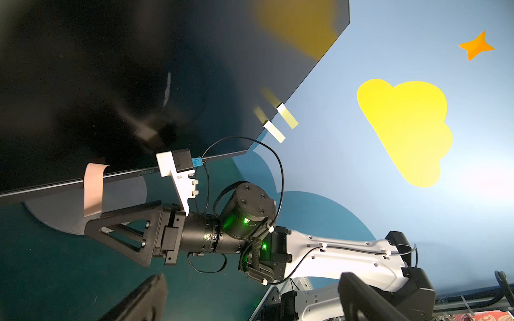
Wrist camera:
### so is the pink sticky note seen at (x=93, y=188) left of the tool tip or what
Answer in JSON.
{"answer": true}

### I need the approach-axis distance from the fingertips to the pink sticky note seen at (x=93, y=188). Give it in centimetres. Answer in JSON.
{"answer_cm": 12.0}

